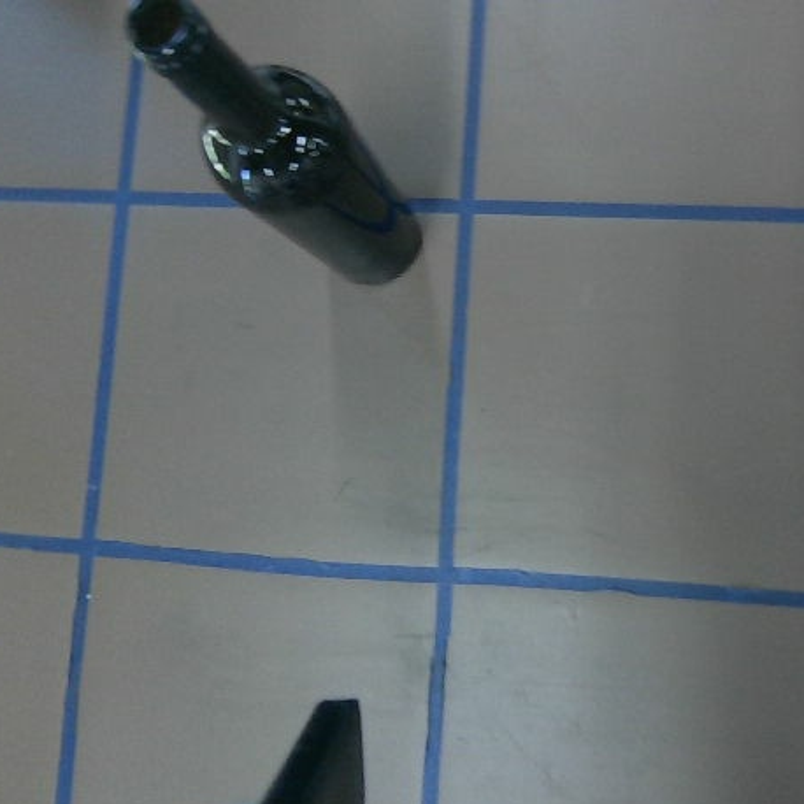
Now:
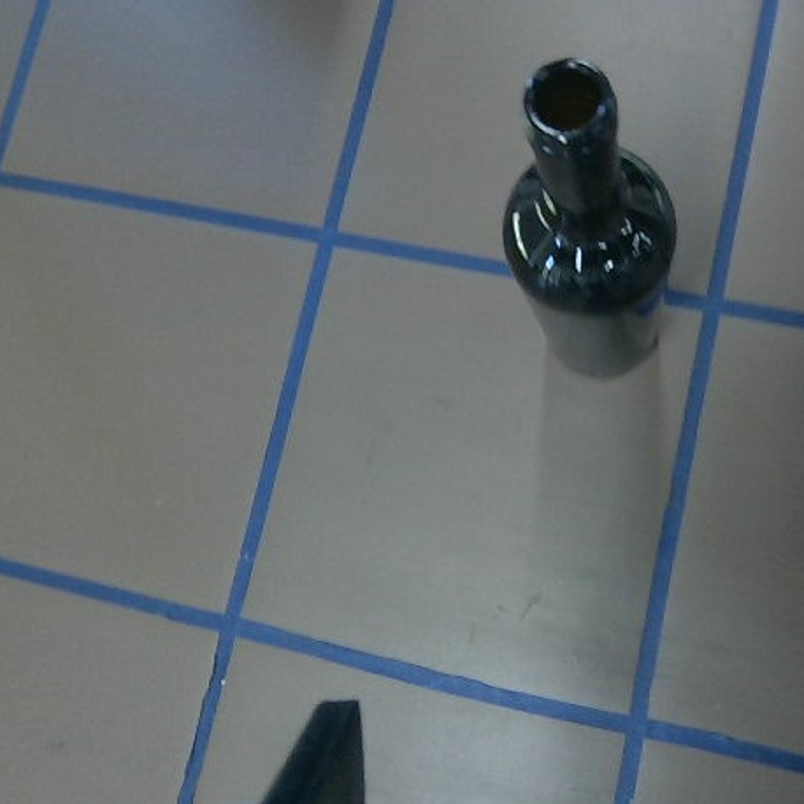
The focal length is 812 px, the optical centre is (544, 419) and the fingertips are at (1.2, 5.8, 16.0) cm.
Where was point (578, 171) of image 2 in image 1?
[203, 81]
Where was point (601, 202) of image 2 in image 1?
[252, 111]
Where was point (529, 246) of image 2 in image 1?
[225, 165]
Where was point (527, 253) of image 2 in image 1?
[226, 172]
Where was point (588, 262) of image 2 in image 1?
[278, 168]
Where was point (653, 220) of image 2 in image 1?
[324, 126]
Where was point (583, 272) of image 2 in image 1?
[276, 177]
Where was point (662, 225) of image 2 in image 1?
[334, 130]
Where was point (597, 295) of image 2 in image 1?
[297, 192]
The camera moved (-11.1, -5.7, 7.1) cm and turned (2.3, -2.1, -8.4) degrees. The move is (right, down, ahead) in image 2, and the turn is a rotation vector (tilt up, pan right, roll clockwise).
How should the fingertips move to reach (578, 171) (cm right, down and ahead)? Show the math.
In image 1: (203, 81)
Lens distortion: small
With the camera's turn undone = (203, 81) rotated by (-2.3, 2.1, 8.4) degrees = (291, 80)
Parallax in x = 291 - 578 = -287 px
Pixels from centre = 291 - 544 = -253 px
Depth = (focal length * move right - pixels from centre * move ahead) / parallax = (812 * (-11.1) - (-253) * 7.1) / (-287) = (-9013.2 - (-1796.3)) / (-287) = -7216.9 / (-287) = 25.1 cm
Right of the camera = (x - centre x) * depth / focal length = (578 - 544) * 25.1 / 812 = 1.1 cm
Down from the camera = (y - centre y) * depth / focal length = (171 - 419) * 25.1 / 812 = -7.7 cm
Offset = (right, down, depth) - fingertips = (1.1, -7.7, 25.1) - (1.2, 5.8, 16.0) = (-0.1, -13.5, 9.1) cm
Would the fingertips close on that exact spot? no
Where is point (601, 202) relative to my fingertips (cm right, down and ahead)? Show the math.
In image 1: (252, 111)
Lens distortion: small
With the camera's turn undone = (252, 111) rotated by (-2.3, 2.1, 8.4) degrees = (333, 115)
Parallax in x = 333 - 601 = -268 px
Pixels from centre = 333 - 544 = -211 px
Depth = (focal length * move right - pixels from centre * move ahead) / parallax = (812 * (-11.1) - (-211) * 7.1) / (-268) = (-9013.2 - (-1498.1)) / (-268) = -7515.1 / (-268) = 28.0 cm
Right of the camera = (x - centre x) * depth / focal length = (601 - 544) * 28.0 / 812 = 2.0 cm
Down from the camera = (y - centre y) * depth / focal length = (202 - 419) * 28.0 / 812 = -7.5 cm
Offset = (right, down, depth) - fingertips = (2.0, -7.5, 28.0) - (1.2, 5.8, 16.0) = (0.8, -13.3, 12.0) cm
Would the fingertips close on that exact spot? no
